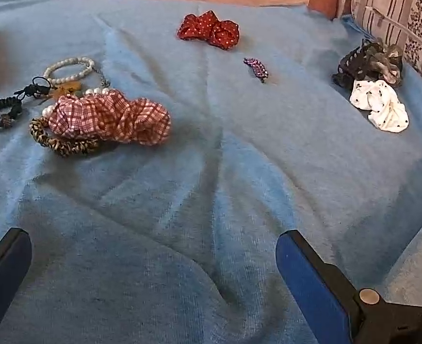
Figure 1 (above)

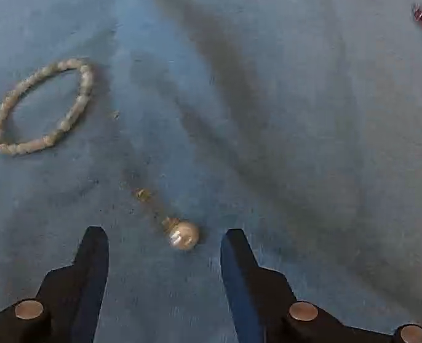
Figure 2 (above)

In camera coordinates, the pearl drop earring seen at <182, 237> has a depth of 15.5 centimeters.
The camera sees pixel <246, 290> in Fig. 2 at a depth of 8.9 centimeters.
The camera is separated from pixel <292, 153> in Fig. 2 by 17.0 centimeters.
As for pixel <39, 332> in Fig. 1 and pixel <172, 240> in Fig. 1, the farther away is pixel <172, 240> in Fig. 1.
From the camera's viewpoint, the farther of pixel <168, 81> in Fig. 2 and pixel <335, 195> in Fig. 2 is pixel <168, 81> in Fig. 2.
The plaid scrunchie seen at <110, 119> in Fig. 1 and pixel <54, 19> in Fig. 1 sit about 37.5 centimeters from each other.
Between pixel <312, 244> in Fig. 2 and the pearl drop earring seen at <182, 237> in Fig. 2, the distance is 5.4 centimeters.
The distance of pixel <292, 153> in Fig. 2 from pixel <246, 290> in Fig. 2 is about 9.4 centimeters.
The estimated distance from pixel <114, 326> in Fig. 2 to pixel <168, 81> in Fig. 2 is 12.2 centimeters.
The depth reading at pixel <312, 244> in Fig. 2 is 15.1 centimeters.
